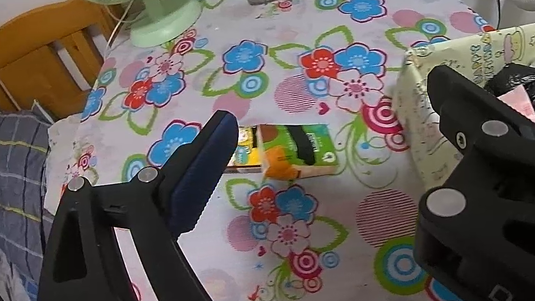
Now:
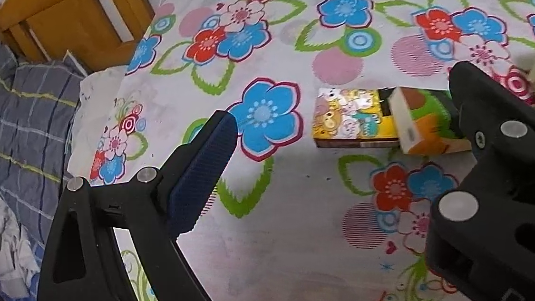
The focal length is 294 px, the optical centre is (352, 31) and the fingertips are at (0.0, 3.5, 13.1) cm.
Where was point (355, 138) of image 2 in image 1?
[233, 165]
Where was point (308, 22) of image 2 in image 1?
[214, 70]
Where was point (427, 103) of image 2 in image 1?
[278, 137]
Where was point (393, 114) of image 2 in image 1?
[258, 146]
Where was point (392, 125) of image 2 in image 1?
[258, 155]
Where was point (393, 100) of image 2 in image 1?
[257, 134]
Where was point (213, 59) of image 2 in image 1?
[143, 106]
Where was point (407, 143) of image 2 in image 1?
[263, 169]
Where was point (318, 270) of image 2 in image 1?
[211, 266]
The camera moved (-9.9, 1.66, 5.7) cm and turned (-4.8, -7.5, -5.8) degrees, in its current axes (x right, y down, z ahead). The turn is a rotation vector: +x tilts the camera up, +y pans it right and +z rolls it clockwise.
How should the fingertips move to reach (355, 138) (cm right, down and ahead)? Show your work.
Same point in image 1: (233, 165)
Lens distortion: too large to triangulate
Depth by eye ~ 21.8 cm
Right of the camera ~ 0.2 cm
Down from the camera ~ 8.3 cm
Offset = (right, down, depth) - fingertips = (0.2, 8.3, 21.8) - (0.0, 3.5, 13.1) = (0.2, 4.8, 8.7) cm
Between the fingers? no
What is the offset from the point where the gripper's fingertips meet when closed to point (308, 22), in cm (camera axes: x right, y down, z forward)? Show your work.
Same point in image 1: (214, 70)
Lens distortion: too large to triangulate
Depth by eye ~ 36.8 cm
Right of the camera = (x - centre x) * depth / focal length = (308 - 352) * 36.8 / 294 = -5.5 cm
Down from the camera = (y - centre y) * depth / focal length = (22 - 31) * 36.8 / 294 = -1.1 cm
Offset = (right, down, depth) - fingertips = (-5.5, -1.1, 36.8) - (0.0, 3.5, 13.1) = (-5.5, -4.6, 23.7) cm
Between the fingers? no
